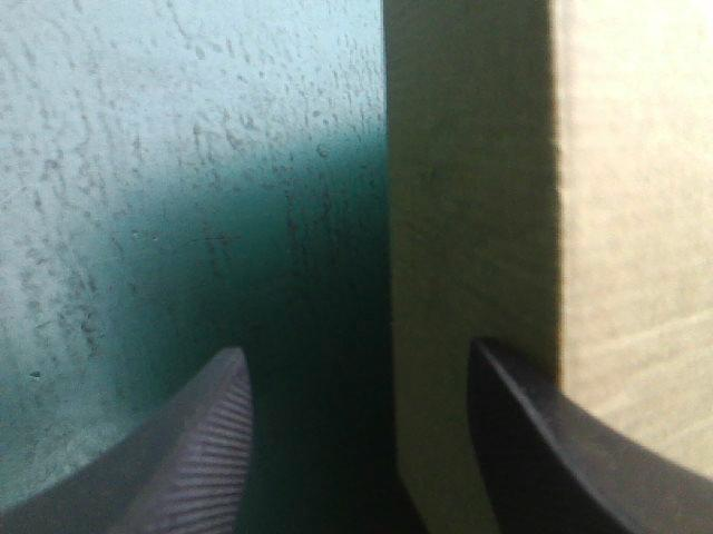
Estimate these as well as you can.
what depth is the point at 84,436 at
Round it. 10 in.
distance camera the point at 383,500
Round it. 13 in.
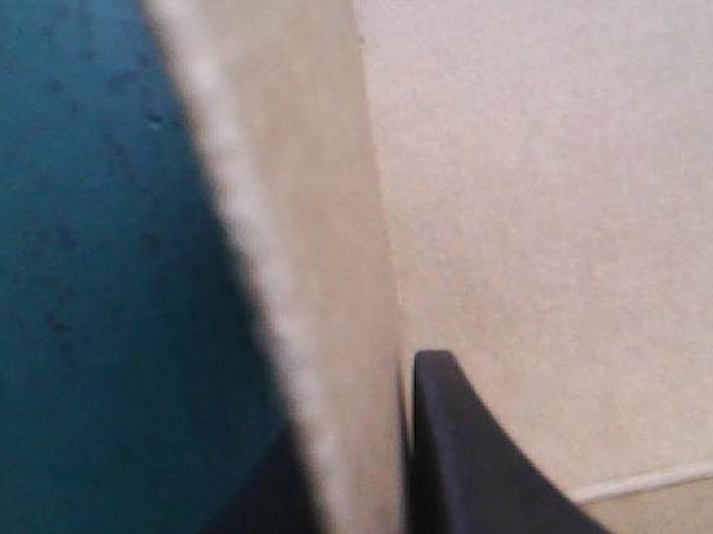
what depth is the point at 535,273 at
Round it. 7 in.
distance camera the point at 514,513
Round it. 3 in.
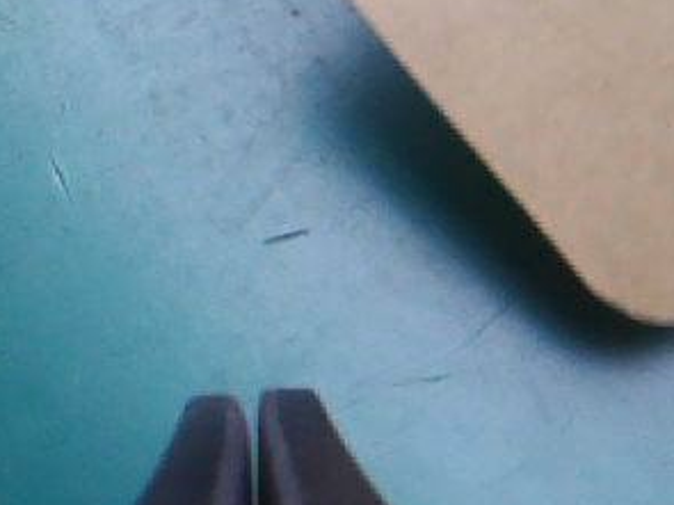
what depth is the point at 151,289 at
Round it. 9 in.
distance camera the point at 563,353
Round it. 9 in.
